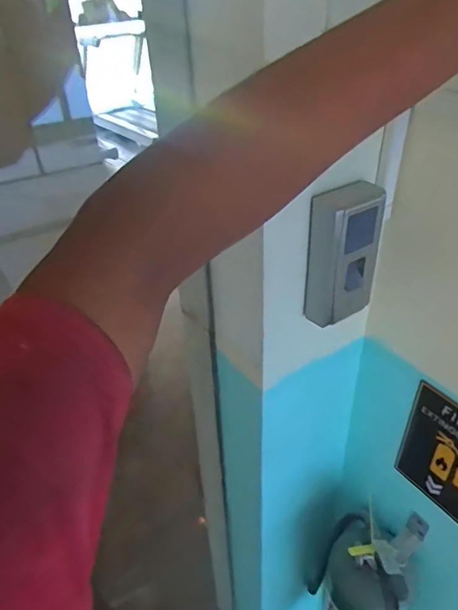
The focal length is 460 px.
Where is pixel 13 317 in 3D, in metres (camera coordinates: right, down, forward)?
(-0.095, 0.006, 0.202)

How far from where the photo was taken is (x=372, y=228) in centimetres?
47.6

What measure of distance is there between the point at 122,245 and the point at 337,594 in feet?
2.358

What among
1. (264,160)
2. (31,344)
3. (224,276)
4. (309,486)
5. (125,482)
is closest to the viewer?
(31,344)

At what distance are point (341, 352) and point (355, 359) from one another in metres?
0.041

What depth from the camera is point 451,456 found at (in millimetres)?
588

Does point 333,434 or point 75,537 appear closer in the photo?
point 75,537

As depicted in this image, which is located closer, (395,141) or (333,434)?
(395,141)

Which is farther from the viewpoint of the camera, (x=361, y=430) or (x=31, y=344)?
(x=361, y=430)

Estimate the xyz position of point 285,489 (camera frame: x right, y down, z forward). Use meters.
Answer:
(0.101, 0.330, 0.816)

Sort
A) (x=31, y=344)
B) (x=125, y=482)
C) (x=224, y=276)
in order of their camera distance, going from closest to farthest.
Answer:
1. (x=31, y=344)
2. (x=224, y=276)
3. (x=125, y=482)

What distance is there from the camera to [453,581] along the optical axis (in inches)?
43.29

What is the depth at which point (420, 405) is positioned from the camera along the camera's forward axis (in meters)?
0.598

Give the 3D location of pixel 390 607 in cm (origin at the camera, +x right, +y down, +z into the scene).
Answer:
(22.0, 41.1, 62.2)

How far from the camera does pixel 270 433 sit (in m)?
0.688

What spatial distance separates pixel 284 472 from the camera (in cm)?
78.6

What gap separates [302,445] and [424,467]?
0.628 feet

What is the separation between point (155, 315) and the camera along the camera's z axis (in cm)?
23.7

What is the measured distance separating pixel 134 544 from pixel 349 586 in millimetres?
1125

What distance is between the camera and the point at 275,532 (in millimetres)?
884

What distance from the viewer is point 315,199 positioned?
45.6 centimetres

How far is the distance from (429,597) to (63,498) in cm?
124.6

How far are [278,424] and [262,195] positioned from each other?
1.648 feet
